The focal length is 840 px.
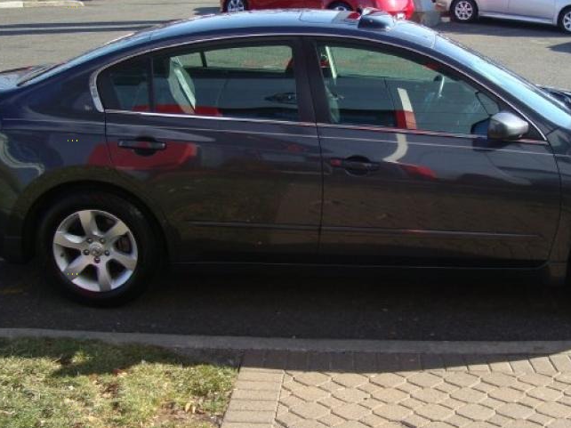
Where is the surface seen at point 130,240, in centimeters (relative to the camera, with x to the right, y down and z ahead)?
(-86, 15, 477)

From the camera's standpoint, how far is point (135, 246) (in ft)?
15.6

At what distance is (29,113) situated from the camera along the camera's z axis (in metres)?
4.76

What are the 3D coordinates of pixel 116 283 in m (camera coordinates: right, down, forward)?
(-0.94, 0.39, 4.84)

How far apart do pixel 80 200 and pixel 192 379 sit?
134 cm

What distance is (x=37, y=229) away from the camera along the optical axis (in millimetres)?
4852

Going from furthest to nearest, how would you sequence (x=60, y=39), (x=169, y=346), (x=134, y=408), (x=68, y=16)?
(x=68, y=16) > (x=60, y=39) > (x=169, y=346) > (x=134, y=408)

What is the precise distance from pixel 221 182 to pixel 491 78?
1.60m

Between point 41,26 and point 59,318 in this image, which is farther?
point 41,26

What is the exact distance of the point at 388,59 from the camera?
4.64 metres

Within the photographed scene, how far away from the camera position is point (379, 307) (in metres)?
4.90

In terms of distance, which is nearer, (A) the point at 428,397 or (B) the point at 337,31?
(A) the point at 428,397

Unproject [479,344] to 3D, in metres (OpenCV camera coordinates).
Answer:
(1.01, 0.68, 4.36)

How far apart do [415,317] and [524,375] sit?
86 centimetres

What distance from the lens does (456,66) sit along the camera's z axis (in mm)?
4560

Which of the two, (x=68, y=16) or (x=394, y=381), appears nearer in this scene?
(x=394, y=381)

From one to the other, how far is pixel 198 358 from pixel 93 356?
1.61 ft

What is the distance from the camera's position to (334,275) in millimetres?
4708

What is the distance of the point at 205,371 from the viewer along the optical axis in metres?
3.99

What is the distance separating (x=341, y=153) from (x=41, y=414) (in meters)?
1.95

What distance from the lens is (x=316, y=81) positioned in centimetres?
460

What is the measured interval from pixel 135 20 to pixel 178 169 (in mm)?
17382

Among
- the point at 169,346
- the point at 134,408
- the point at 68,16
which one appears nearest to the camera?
the point at 134,408
